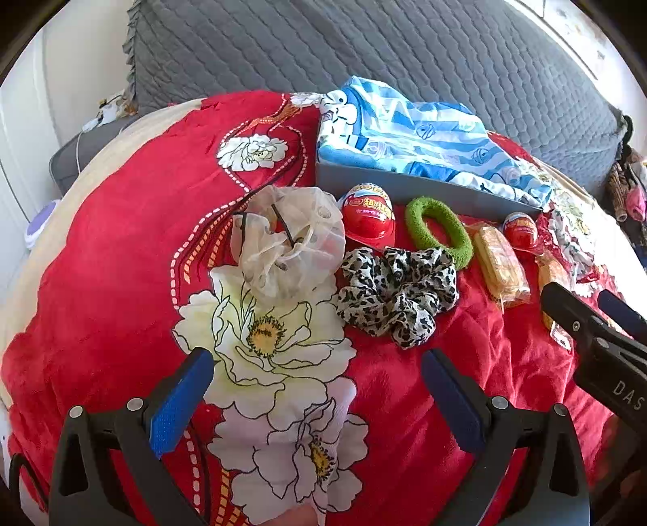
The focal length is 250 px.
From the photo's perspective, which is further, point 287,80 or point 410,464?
point 287,80

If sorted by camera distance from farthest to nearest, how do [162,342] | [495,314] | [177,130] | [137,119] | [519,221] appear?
1. [137,119]
2. [177,130]
3. [519,221]
4. [495,314]
5. [162,342]

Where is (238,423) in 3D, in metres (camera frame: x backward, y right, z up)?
(-0.111, -0.043, -0.077)

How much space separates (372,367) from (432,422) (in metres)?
0.053

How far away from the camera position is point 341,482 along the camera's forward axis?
0.106m

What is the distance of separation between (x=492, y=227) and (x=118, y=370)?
13.22 inches

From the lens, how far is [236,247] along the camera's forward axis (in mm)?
180

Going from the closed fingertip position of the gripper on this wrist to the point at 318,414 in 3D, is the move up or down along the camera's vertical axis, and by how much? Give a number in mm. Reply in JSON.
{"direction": "down", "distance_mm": 37}

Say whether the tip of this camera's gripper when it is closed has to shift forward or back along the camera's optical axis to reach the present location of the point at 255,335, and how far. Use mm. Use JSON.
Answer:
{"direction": "forward", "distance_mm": 38}

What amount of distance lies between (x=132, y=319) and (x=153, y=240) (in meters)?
0.077

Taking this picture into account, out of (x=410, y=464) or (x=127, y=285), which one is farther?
(x=127, y=285)

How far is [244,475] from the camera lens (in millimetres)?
101

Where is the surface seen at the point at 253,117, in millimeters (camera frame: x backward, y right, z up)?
(-337, -107, 259)

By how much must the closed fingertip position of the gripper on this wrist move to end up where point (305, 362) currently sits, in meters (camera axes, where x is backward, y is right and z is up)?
(-0.015, -0.008, -0.017)

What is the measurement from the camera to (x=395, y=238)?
21.6cm

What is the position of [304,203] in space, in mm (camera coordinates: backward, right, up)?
(-165, -10, 50)

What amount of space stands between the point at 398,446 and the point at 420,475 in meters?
0.025

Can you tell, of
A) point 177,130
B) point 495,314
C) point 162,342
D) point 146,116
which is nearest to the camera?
point 162,342

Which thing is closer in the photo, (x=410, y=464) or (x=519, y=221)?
(x=410, y=464)

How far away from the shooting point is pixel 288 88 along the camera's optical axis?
49.4 centimetres

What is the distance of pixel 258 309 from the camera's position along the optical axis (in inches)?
6.94

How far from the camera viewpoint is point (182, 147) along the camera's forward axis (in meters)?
0.257

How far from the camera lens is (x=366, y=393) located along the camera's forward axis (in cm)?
12.9

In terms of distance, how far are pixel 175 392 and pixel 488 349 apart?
0.621ft

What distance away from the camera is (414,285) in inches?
6.45

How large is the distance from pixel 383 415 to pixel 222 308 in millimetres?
125

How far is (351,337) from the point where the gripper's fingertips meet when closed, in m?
0.036
